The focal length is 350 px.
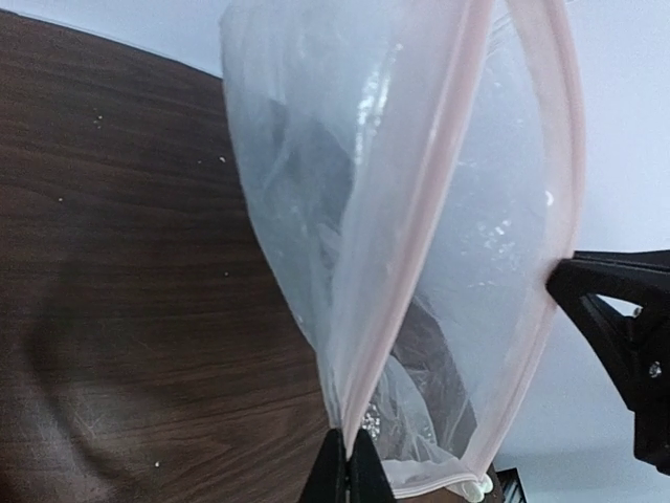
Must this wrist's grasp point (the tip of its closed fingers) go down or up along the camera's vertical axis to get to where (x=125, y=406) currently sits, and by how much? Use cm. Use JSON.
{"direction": "down", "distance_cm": 3.5}

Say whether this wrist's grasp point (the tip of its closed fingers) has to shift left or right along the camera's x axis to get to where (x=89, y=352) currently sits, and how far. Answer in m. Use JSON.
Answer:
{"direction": "left", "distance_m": 0.157}

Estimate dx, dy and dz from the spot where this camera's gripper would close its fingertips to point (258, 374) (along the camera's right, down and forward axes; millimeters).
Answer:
(-68, 35, 168)

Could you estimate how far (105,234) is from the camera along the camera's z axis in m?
0.214

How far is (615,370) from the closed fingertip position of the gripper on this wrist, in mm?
115

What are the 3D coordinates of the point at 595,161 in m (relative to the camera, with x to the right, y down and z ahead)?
(0.399, -0.159, 0.446)

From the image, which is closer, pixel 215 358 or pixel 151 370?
pixel 151 370

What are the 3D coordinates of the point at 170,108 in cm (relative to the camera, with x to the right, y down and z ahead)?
(-18.6, -16.4, 32.1)

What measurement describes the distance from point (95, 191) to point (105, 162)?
3.1 cm

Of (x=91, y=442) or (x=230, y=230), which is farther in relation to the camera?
(x=230, y=230)

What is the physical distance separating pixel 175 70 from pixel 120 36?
94 millimetres

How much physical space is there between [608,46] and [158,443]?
795mm

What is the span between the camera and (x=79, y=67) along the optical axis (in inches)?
9.57

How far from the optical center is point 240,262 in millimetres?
303

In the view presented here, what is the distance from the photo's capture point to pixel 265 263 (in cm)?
32.6

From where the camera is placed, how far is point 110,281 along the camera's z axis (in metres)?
0.204

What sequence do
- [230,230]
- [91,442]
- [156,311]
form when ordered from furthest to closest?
[230,230], [156,311], [91,442]

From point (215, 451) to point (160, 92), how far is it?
13.88 inches

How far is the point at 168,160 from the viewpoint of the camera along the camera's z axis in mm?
290

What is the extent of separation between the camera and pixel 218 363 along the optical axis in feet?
0.787

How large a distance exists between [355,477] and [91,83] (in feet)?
1.242

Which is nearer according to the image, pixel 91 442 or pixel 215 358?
pixel 91 442

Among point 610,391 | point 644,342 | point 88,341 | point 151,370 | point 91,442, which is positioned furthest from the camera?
point 610,391

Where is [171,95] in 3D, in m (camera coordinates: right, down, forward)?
(-0.193, -0.185, 0.331)

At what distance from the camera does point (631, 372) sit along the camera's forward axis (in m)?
0.108

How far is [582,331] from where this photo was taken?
0.120 metres

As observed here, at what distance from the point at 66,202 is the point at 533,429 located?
668 millimetres
